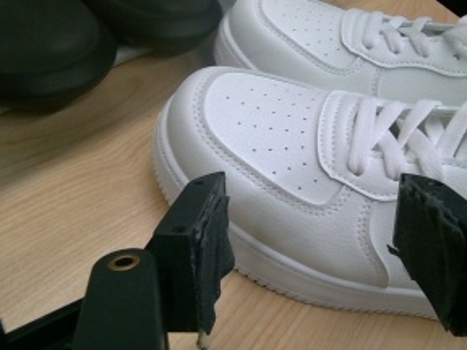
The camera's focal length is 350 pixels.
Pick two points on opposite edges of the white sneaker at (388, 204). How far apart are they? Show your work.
Actual span: about 10.3 cm
Edges: (377, 310), (399, 102)
Apparent span = sqrt((399 - 377)^2 + (310 - 102)^2) = 209 px
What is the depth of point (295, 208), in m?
0.149
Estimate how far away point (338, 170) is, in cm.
15.0
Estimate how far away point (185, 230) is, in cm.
7.5
